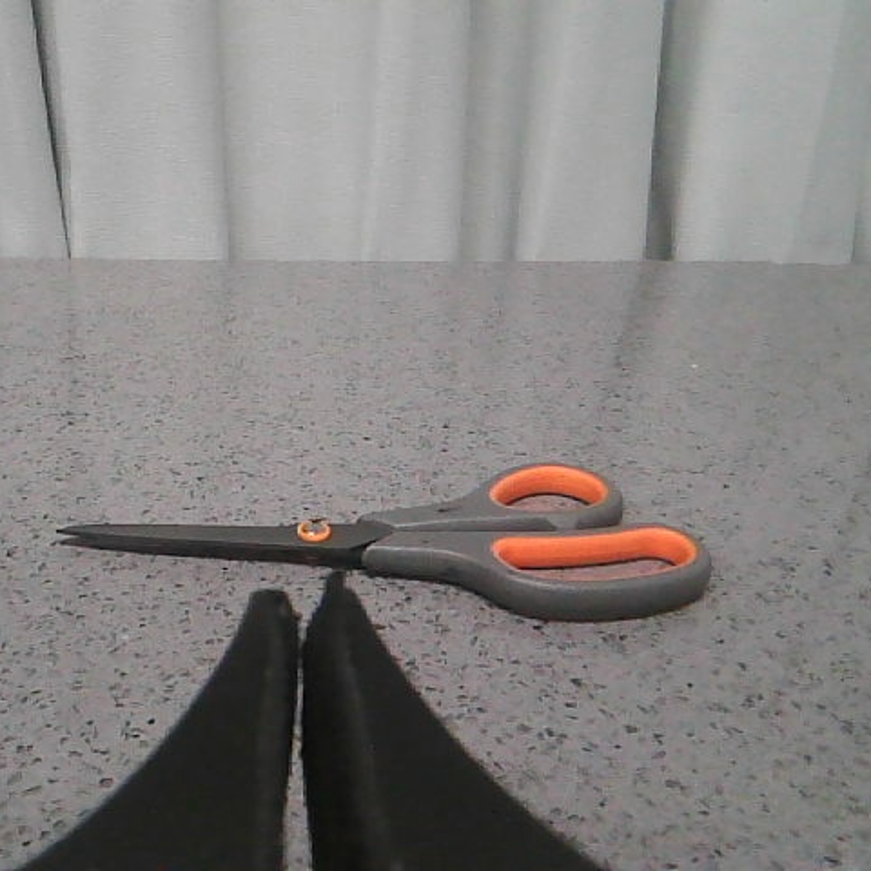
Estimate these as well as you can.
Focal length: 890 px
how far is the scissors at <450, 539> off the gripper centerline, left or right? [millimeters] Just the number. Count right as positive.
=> 47
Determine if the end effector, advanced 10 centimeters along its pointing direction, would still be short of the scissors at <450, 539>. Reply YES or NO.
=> YES
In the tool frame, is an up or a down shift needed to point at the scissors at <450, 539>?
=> down
